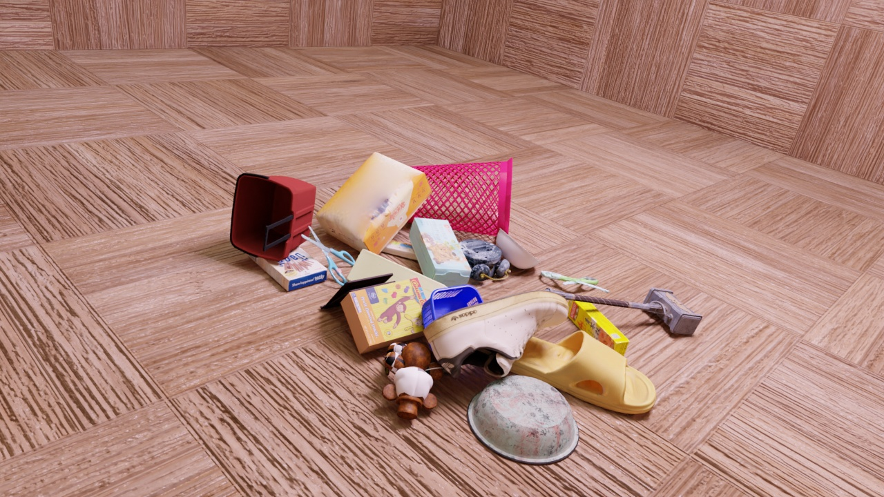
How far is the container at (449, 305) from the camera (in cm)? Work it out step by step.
Edge pixels: (421, 317), (478, 291)
Physical span parallel to the image plane: about 9.7 cm
Span in the image = sqrt((478 - 421)^2 + (317 - 291)^2) = 63 px
Focal length: about 630 px
Depth = focal length * physical span / span in the image = 630 * 9.7 / 63 = 97.0 cm
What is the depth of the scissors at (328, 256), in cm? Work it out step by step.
Edge pixels: (302, 234), (342, 285)
Physical span parallel to the image plane: about 12.0 cm
Span in the image = sqrt((342 - 302)^2 + (285 - 234)^2) = 65 px
Depth = focal length * physical span / span in the image = 630 * 12.0 / 65 = 116.3 cm
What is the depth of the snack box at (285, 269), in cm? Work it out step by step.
Edge pixels: (249, 256), (327, 277)
Physical span parallel to the image plane: about 14.7 cm
Span in the image = sqrt((327 - 249)^2 + (277 - 256)^2) = 81 px
Depth = focal length * physical span / span in the image = 630 * 14.7 / 81 = 114.3 cm
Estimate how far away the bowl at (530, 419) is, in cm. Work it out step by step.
Edge pixels: (468, 421), (575, 421)
Physical span parallel to the image plane: about 14.9 cm
Span in the image = 575 - 468 = 107 px
Depth = focal length * physical span / span in the image = 630 * 14.9 / 107 = 87.7 cm
